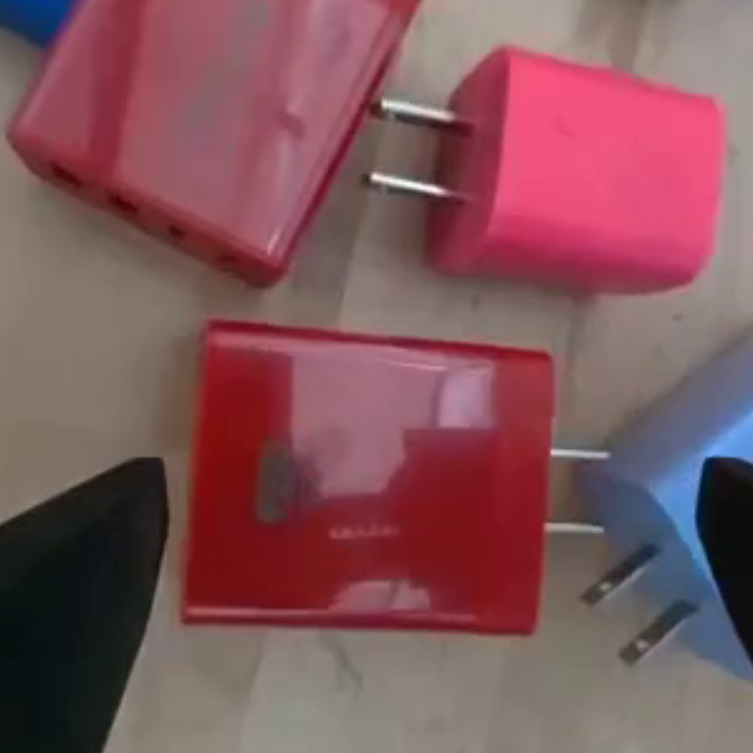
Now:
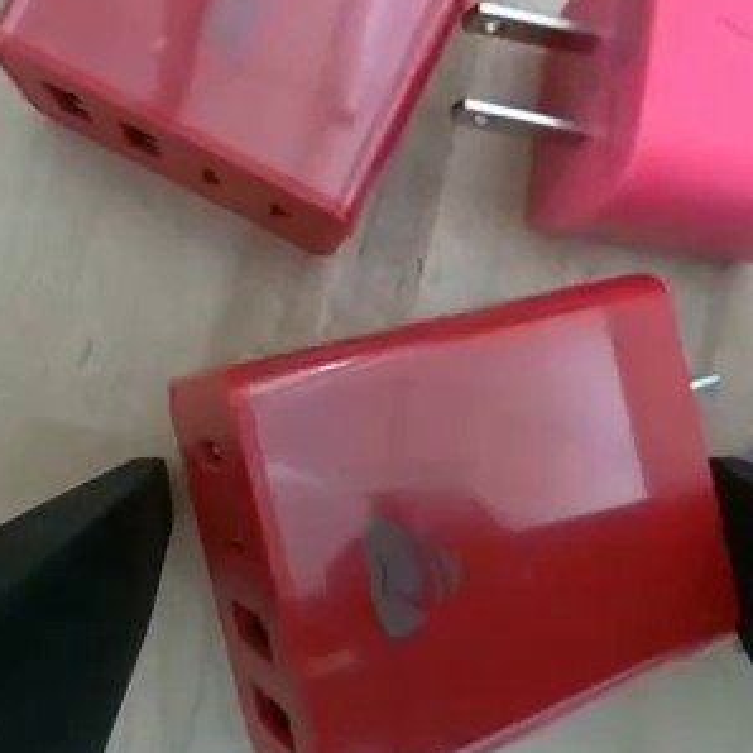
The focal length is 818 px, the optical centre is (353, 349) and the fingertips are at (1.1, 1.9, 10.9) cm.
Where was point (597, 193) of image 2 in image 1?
[471, 246]
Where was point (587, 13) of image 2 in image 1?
[465, 108]
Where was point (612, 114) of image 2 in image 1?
[481, 188]
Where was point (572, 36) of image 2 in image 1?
[454, 124]
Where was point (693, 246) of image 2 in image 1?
[548, 286]
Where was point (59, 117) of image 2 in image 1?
[53, 180]
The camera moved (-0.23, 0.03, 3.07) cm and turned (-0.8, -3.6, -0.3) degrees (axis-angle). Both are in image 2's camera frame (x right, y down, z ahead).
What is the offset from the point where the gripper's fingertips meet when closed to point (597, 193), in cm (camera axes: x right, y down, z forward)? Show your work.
Same point in image 1: (471, 246)
Lens distortion: small
With the camera's turn undone = (471, 246) rotated by (0.8, 3.6, 0.3) degrees = (525, 234)
Shift in x = 525 - 597 = -72 px
Pixels from centre = 525 - 353 = 172 px
Depth = (focal length * move right - pixels from centre * move ahead) / shift = (818 * (-0.23) - 172 * 3.07) / (-72) = (-188.14 - 528.04) / (-72) = -716.18 / (-72) = 9.9 cm
Right of the camera = (x - centre x) * depth / focal length = (597 - 353) * 9.9 / 818 = 3.0 cm
Down from the camera = (y - centre y) * depth / focal length = (193 - 349) * 9.9 / 818 = -1.9 cm
From the fingertips = (right, down, depth) - fingertips = (3.0, -1.9, 9.9) - (1.1, 1.9, 10.9) = (1.9, -3.8, -1.0) cm
Between the fingers? no
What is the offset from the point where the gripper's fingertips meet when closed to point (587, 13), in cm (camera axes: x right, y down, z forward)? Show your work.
Same point in image 1: (465, 108)
Lens distortion: small
With the camera's turn undone = (465, 108) rotated by (0.8, 3.6, 0.3) degrees = (520, 94)
Shift in y = 94 - 13 = 81 px
Pixels from centre = 94 - 349 = -255 px
Depth = (focal length * move down - pixels from centre * move ahead) / shift = (818 * 0.03 - (-255) * 3.07) / 81 = (24.54 - (-782.85)) / 81 = 807.39 / 81 = 10.0 cm
Right of the camera = (x - centre x) * depth / focal length = (587 - 353) * 10.0 / 818 = 2.9 cm
Down from the camera = (y - centre y) * depth / focal length = (13 - 349) * 10.0 / 818 = -4.1 cm
From the fingertips = (right, down, depth) - fingertips = (2.9, -4.1, 10.0) - (1.1, 1.9, 10.9) = (1.8, -6.0, -0.9) cm
Between the fingers? no
